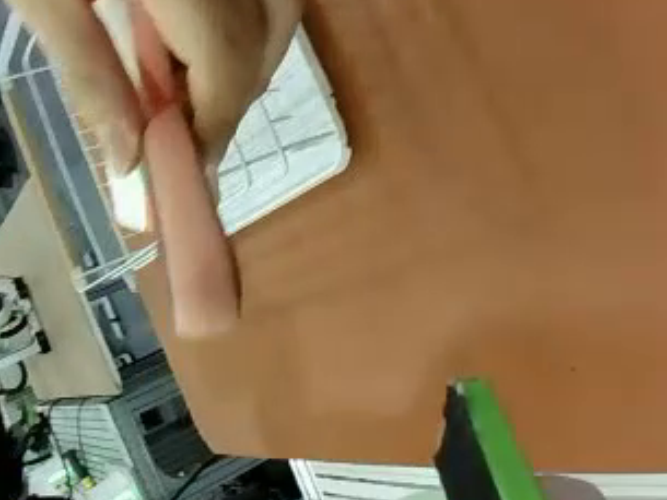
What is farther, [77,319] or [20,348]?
[20,348]

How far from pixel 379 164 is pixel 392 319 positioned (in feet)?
0.451

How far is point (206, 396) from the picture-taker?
105.9 cm

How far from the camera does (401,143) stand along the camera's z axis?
1.943 feet

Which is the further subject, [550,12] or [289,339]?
[289,339]

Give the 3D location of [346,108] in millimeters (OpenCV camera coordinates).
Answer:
(11, -113, 627)

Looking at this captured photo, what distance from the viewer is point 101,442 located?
2.104 m

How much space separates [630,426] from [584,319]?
0.080m

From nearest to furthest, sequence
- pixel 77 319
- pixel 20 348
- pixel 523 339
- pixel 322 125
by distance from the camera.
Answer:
pixel 523 339, pixel 322 125, pixel 77 319, pixel 20 348

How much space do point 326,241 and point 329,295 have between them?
56 millimetres

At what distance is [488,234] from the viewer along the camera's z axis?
552 mm

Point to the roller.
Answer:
(186,236)

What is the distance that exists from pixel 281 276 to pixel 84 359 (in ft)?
4.681

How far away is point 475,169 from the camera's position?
0.540m

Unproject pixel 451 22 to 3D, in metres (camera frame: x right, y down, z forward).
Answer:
(0.081, -0.150, 0.510)

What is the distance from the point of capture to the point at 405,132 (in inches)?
22.94

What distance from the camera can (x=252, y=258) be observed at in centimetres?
83.0

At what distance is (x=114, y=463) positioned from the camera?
2061 mm
